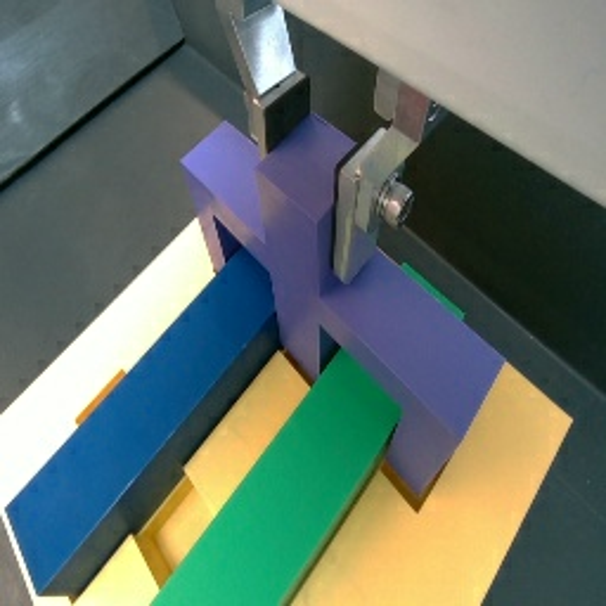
### Please tell me whether the spot at 529,107 or the spot at 495,455 is farther from the camera.
spot at 495,455

### Let me know the depth of the green bar @ 297,486. Answer in meters. Round it.
0.16

### Estimate how far from the lens the spot at 240,486 is. Answer in meters. Round it.
0.16

### Need the farther of the spot at 405,301 and the long blue bar @ 143,427 from the camera.
long blue bar @ 143,427

### distance camera the spot at 391,462
Answer in meters. Round it.
0.19

